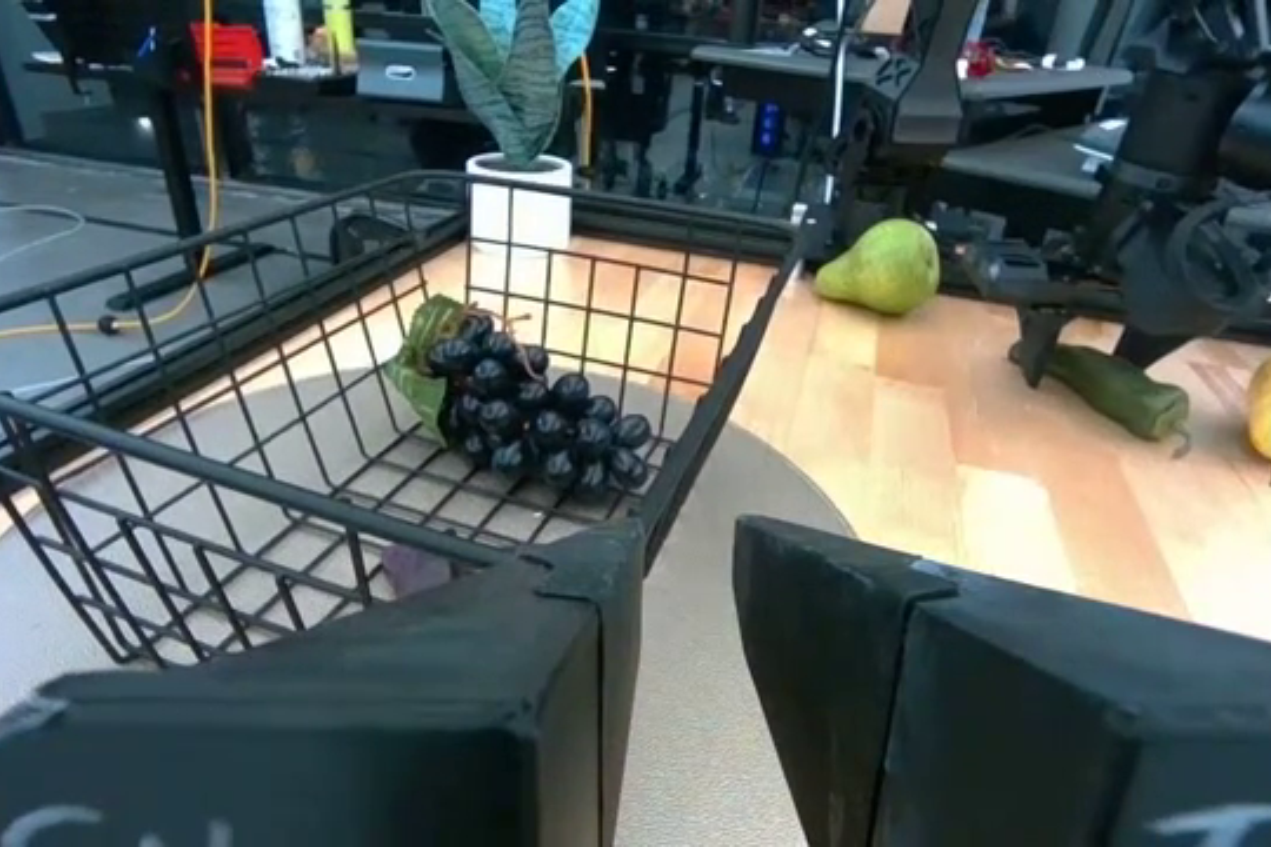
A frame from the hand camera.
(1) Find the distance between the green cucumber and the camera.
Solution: 504 millimeters from the camera.
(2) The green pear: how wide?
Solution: It's about 96 millimeters across.
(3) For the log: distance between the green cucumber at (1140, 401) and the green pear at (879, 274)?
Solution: The distance is about 218 millimeters.
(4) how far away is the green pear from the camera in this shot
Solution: That's 641 millimeters.
